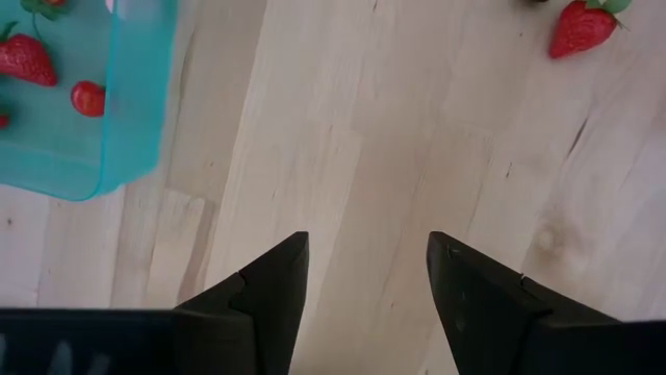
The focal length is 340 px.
Prompt: If the aim is to nudge the teal tupperware so it ends up further from the strawberry at (588, 22), should the gripper contact the teal tupperware on its left or right side from the camera's perspective?
Response: right

Prompt: If the image were wrongly displayed as its mirror image, which way would one look from the strawberry at (588, 22) to find the teal tupperware, right or left?
Response: right

Prompt: Which vertical line of a 3x3 composition grid lies closer to the small red fruit at (88, 93): left or right?
Response: left

